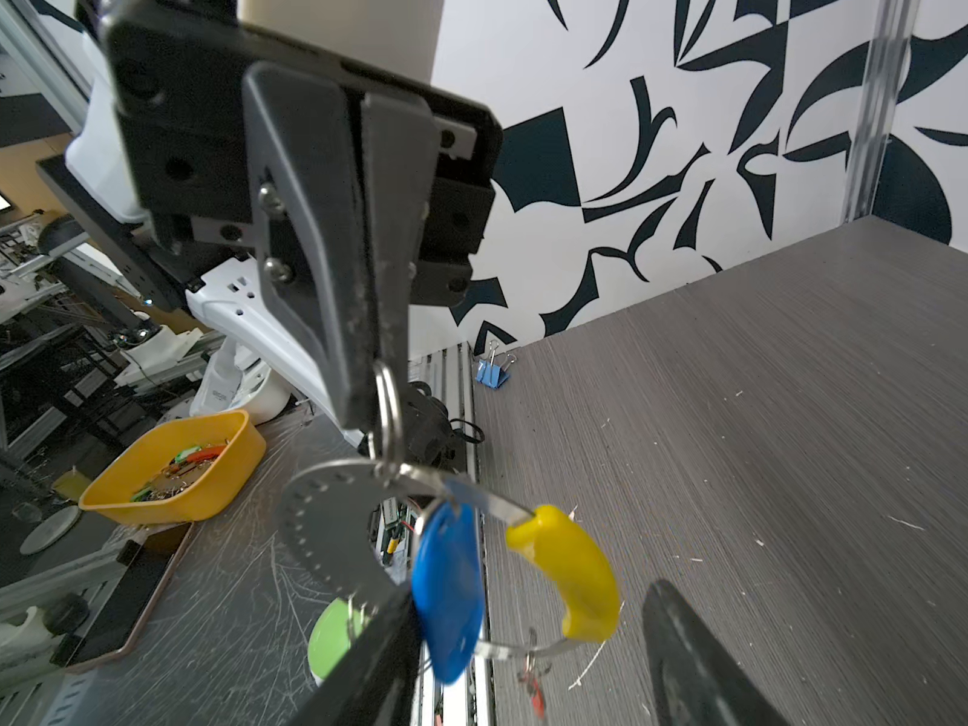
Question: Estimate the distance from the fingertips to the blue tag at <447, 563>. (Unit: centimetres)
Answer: 2.2 cm

